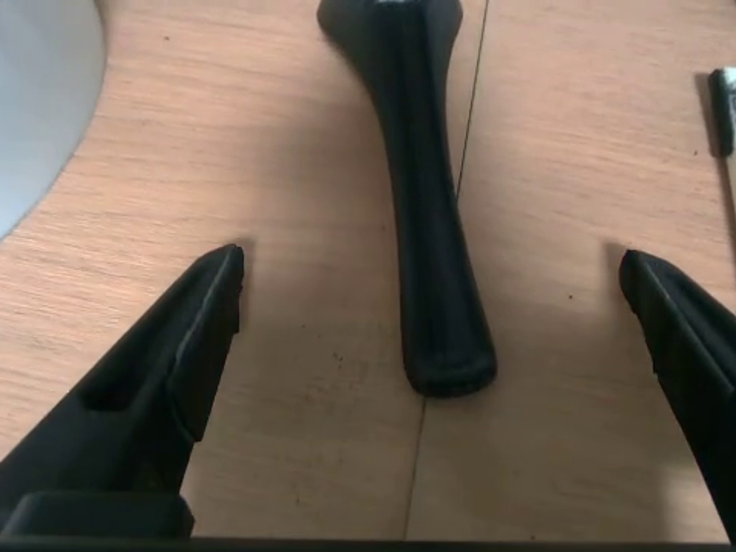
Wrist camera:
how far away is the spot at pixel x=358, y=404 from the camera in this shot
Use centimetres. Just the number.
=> 14.1
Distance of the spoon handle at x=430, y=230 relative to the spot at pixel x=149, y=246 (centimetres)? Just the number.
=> 8.6
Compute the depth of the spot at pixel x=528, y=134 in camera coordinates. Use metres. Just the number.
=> 0.162
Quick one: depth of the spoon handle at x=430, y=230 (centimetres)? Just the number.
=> 14.5
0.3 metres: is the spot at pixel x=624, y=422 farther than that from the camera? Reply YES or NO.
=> NO
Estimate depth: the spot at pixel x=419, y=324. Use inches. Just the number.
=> 5.4
